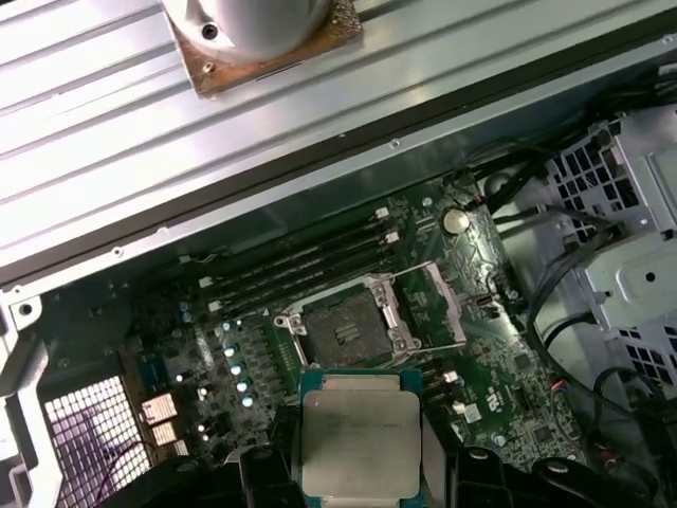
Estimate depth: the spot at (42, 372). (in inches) Approx. 8.1 in.
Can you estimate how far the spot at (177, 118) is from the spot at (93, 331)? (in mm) Approx. 204 mm.
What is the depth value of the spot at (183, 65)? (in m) Approx. 0.372 m.
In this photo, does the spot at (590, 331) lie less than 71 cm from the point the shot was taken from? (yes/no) Yes.
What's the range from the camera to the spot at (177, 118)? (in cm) Approx. 36.9 cm.
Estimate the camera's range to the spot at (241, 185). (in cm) Approx. 19.3 cm.
